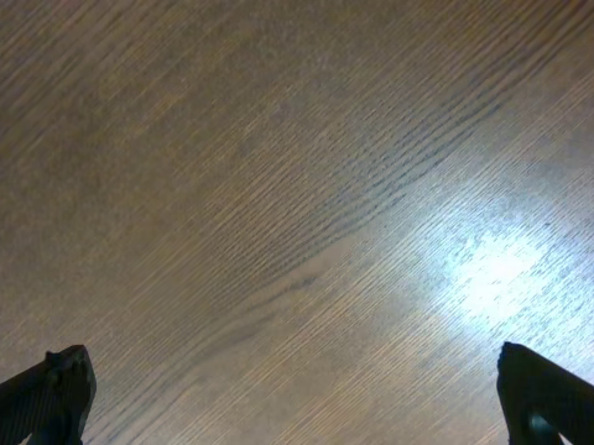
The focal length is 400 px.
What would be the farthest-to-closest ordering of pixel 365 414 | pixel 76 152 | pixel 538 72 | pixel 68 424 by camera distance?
1. pixel 365 414
2. pixel 538 72
3. pixel 76 152
4. pixel 68 424

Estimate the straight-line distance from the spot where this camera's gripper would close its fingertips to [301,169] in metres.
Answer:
0.16

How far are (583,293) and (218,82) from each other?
0.936 ft

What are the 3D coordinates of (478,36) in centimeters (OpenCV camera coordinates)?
(10.8, -11.1, 24.0)

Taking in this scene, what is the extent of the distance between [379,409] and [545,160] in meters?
0.20

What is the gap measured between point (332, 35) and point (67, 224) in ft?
0.61

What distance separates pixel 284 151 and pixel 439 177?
10.0cm

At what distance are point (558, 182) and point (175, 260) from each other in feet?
0.82

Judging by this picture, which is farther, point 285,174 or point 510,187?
point 510,187

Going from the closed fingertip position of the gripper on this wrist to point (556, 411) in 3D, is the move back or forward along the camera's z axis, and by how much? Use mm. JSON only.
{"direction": "back", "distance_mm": 19}

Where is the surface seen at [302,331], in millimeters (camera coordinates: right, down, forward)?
(3, 71, 261)

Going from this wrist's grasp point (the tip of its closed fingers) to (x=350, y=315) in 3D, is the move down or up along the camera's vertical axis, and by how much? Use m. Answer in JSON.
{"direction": "down", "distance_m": 0.026}

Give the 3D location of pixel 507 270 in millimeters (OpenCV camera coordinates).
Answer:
(142, 32, 274)

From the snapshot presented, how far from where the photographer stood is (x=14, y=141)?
0.21m

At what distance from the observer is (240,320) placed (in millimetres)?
253

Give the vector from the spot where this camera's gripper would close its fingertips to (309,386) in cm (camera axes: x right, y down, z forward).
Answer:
(1.1, 7.5, 17.4)

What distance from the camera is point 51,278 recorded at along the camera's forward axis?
0.23m

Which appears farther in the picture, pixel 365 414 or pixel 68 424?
pixel 365 414

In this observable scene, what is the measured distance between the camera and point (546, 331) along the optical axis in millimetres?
289

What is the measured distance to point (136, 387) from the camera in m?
0.25

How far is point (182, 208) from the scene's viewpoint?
0.23 metres

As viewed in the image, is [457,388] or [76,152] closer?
[76,152]

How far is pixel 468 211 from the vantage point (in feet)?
0.86

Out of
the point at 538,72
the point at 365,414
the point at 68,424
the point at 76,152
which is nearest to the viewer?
the point at 68,424

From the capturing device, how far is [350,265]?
256mm

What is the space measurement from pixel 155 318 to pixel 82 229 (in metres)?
0.07

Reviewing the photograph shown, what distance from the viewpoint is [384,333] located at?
0.884ft
